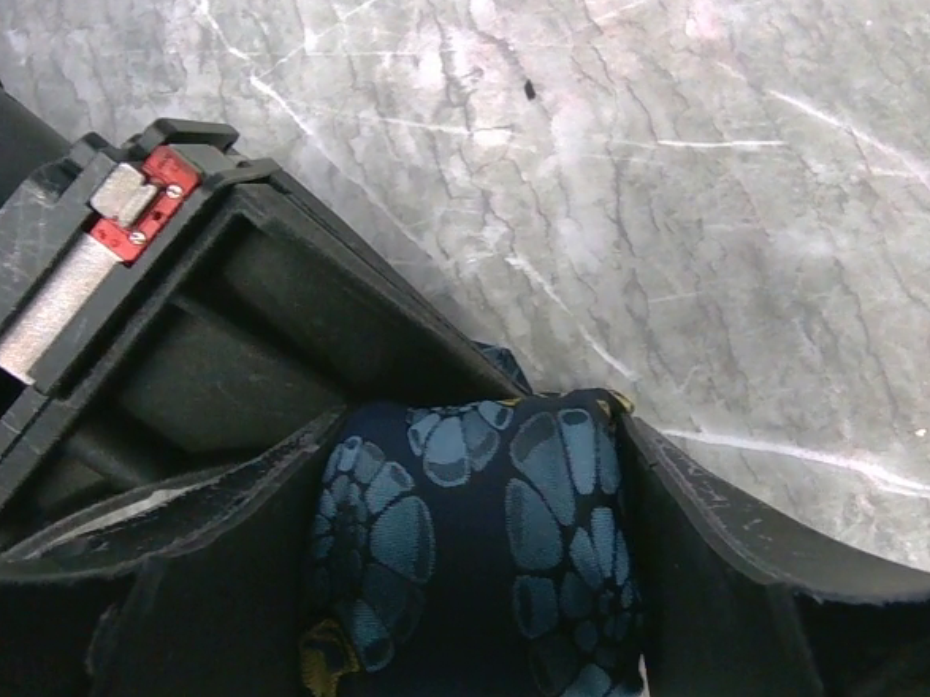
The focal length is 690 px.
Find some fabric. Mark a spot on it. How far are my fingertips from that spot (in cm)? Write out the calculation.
Where the fingertips would meet: pixel (488, 430), depth ≈ 14.9 cm
Fabric: pixel (477, 607), depth ≈ 11.4 cm
Ahead = object depth - fingertip depth = 11.4 - 14.9 = -3.5 cm
Right of the fingertips ≈ 0.0 cm
Down from the fingertips ≈ 2.6 cm
Straight-line distance = sqrt(ahead^2 + right^2 + down^2) = sqrt((-3.5)^2 + 0.0^2 + 2.6^2) = 4.4 cm
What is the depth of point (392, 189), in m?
0.20
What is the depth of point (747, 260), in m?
0.17
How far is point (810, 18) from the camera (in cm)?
17.9
